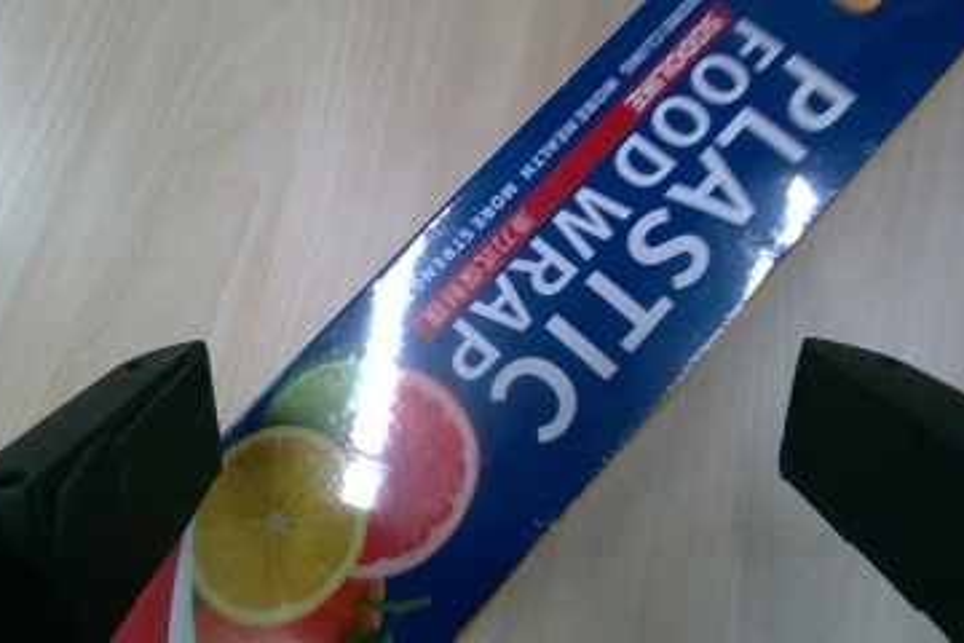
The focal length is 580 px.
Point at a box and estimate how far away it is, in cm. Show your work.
Position in the image: (424, 443)
Endpoints: (438, 214), (658, 406)
Apparent span = sqrt((658 - 438)^2 + (406 - 214)^2) = 292 px
Actual span ≈ 4.9 cm
Distance from the camera = focal length * actual span / apparent span = 580 * 4.9 / 292 = 9.7 cm
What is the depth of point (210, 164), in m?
0.166
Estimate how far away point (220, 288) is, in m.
0.158
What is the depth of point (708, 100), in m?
0.103
